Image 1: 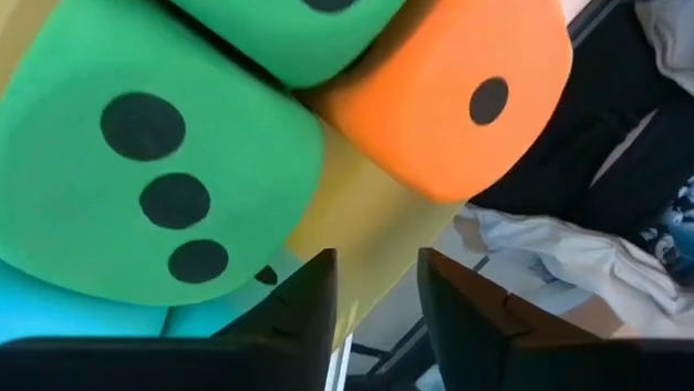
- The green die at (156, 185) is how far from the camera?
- 4 inches
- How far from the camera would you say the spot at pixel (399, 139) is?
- 5 inches
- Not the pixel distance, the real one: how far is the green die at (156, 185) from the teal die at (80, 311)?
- 2 inches
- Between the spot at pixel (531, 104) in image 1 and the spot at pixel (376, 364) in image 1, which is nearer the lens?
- The spot at pixel (531, 104) in image 1
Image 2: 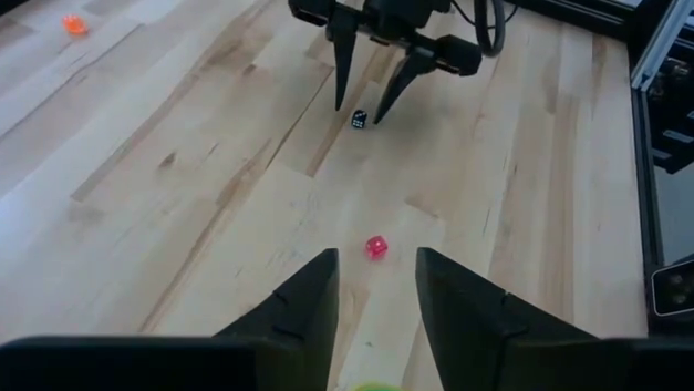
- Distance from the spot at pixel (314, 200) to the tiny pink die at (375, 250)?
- 3 inches
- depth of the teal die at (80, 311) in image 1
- 4 inches
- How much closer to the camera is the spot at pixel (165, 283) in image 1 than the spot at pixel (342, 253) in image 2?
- 8 inches
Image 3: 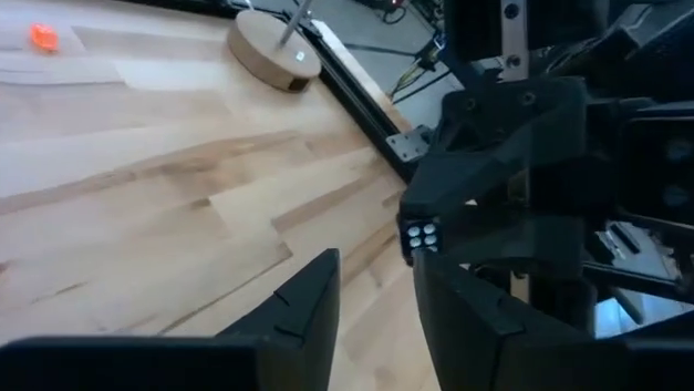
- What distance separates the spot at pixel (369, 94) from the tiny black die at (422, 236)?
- 22 inches
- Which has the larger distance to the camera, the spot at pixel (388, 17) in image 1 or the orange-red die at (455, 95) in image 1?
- The orange-red die at (455, 95) in image 1
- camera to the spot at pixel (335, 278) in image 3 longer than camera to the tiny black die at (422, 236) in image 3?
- No
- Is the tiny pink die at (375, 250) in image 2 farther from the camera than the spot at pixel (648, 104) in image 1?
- No
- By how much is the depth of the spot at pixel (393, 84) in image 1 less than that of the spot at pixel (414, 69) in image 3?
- 38 inches
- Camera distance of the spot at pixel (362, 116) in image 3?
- 23 inches
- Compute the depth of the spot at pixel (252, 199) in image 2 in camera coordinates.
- 13 inches
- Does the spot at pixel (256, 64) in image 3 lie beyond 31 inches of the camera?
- No
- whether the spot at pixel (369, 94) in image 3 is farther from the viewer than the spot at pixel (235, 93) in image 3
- Yes
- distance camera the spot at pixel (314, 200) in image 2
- 13 inches
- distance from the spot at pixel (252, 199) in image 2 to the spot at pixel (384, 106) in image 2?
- 6 inches
